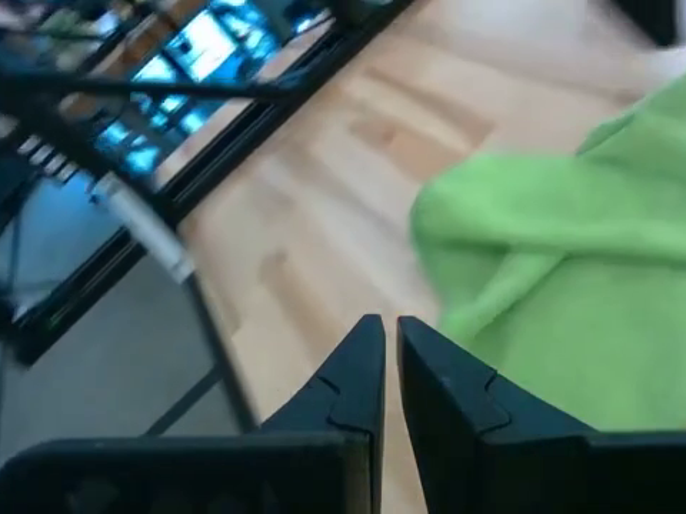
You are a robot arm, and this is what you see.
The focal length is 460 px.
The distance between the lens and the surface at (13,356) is 61.5 cm.
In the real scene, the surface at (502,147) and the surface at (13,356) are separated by 64.5 cm, point to point.
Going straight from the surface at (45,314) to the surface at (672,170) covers 71.0 cm.
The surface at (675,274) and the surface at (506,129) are 18.8 cm apart.
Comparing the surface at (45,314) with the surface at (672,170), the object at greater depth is the surface at (45,314).
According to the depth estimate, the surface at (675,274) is 26.5 cm from the camera.
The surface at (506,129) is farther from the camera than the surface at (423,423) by 31.3 cm.
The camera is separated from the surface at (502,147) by 39.1 cm.
